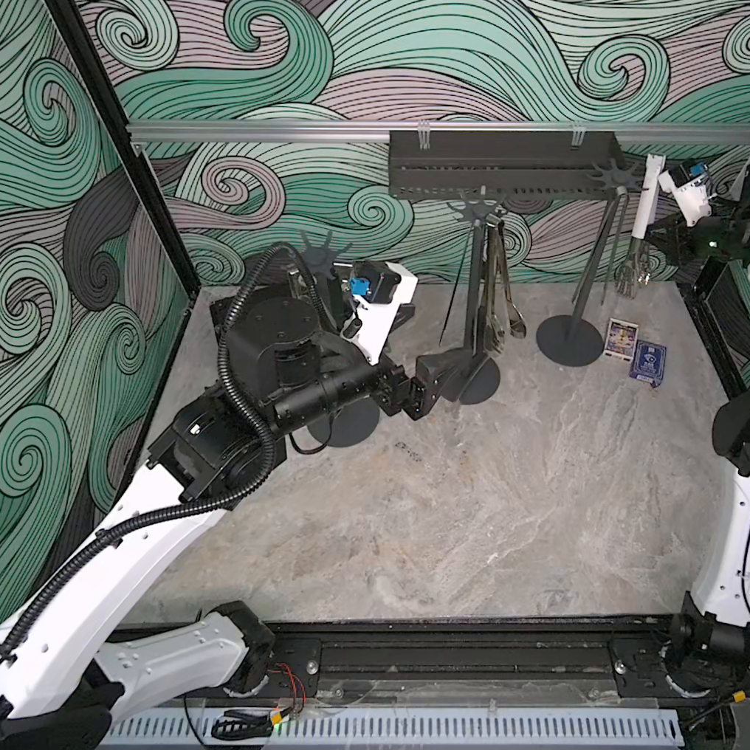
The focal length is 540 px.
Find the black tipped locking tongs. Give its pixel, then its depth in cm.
(494, 232), 75.2 cm
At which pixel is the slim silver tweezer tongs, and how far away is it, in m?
(637, 262), 0.877 m
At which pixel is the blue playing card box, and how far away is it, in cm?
(648, 362), 107.7 cm
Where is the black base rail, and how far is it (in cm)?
(675, 647), 67.6 cm
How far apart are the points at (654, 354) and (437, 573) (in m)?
0.61
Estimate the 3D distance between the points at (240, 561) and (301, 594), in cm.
11.6
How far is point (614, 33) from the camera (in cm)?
87.2
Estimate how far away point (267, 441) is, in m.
0.43
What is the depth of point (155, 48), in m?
0.88
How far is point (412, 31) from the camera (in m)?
0.86
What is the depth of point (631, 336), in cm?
113.0
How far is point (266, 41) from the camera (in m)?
0.88
